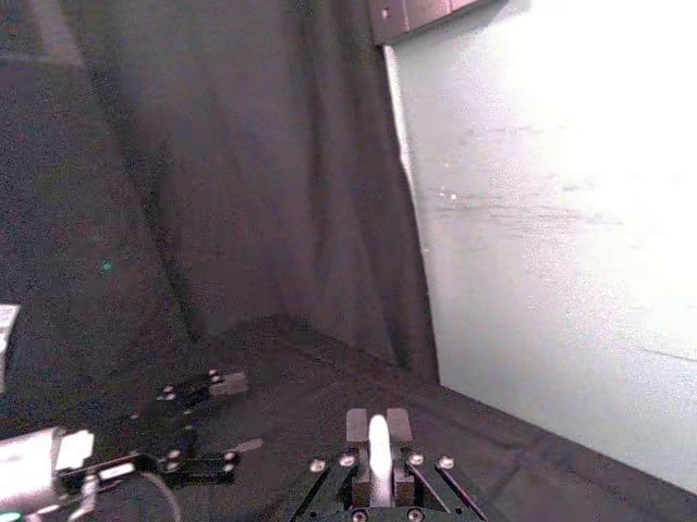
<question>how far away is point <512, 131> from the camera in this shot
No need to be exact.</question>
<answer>68 cm</answer>
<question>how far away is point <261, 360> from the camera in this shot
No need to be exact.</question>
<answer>71 cm</answer>
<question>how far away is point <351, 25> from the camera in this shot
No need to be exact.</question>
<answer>78 cm</answer>
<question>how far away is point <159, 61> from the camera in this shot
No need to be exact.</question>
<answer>70 cm</answer>
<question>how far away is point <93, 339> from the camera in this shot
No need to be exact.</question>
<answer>72 cm</answer>
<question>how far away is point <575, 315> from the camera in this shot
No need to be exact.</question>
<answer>70 cm</answer>
